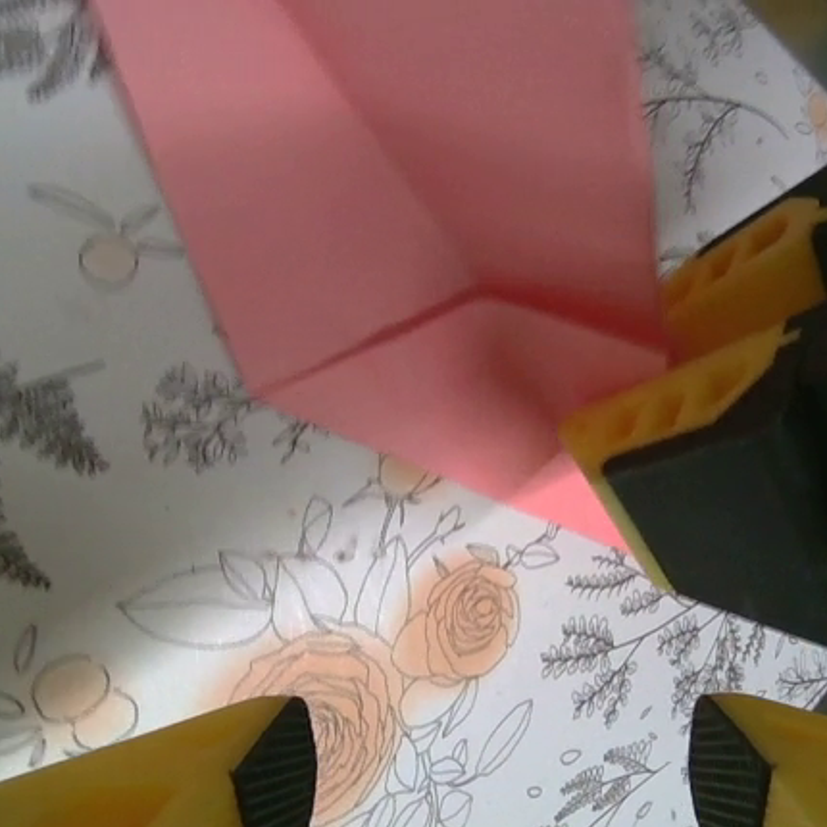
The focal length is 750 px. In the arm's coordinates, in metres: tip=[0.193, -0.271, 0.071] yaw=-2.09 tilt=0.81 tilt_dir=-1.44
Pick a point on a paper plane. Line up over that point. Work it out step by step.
Paper plane: at (422, 225)
Spot straight below the gripper: (296, 644)
Error right in the picture: about 0.027 m
Error up in the picture: about 0.082 m
Picture right, in the arm's axes = (cos(yaw), sin(yaw)) = (cos(-2.09), sin(-2.09)) = (-0.496, -0.868)
Picture up, in the arm's axes = (-sin(yaw), cos(yaw)) = (0.868, -0.496)
Move = error right * picture right + error up * picture up = 0.027 * (-0.496, -0.868) + 0.082 * (0.868, -0.496) = (0.058, -0.064) m
New position = tip + move = (0.193, -0.271) + (0.058, -0.064) = (0.251, -0.335) m
Length of the move = sqrt(0.058^2 + (-0.064)^2) = 0.086 m
Lined up before moving (within 0.02 m)? 0.086 >= 0.02, so no
